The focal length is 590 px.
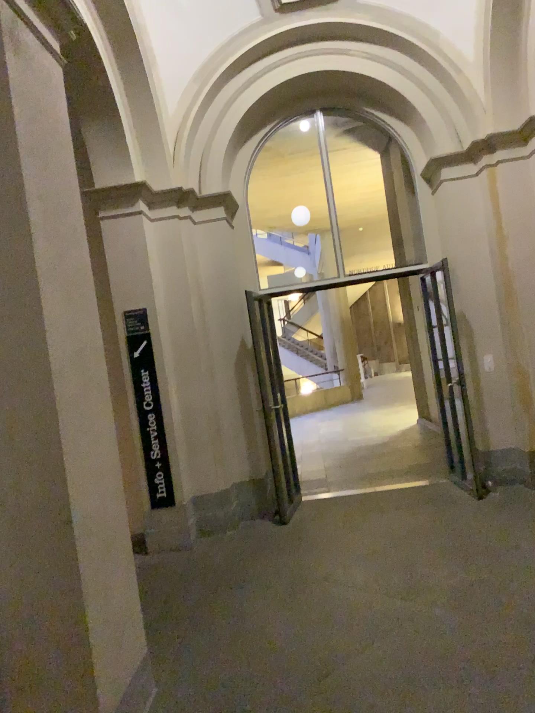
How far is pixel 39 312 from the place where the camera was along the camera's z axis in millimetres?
2031

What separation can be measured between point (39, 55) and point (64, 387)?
1332 mm

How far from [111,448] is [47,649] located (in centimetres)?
78

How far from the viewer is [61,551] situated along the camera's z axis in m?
2.01

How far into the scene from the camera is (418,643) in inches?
113

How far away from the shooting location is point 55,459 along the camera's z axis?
2.00 m

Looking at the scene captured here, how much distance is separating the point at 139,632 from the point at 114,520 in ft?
1.77

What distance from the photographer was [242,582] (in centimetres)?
400

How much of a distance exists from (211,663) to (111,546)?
3.69ft

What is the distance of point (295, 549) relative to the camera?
4.55m

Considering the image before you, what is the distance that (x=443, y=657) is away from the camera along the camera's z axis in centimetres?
272

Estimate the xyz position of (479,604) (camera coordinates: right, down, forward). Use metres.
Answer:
(1.16, 1.39, 3.21)

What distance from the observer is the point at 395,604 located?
10.9 ft

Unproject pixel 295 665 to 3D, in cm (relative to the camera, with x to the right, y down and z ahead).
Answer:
(14, 151, 283)

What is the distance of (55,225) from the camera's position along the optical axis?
225 centimetres

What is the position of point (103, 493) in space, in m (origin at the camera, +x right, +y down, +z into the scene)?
(-0.63, 0.56, 2.30)
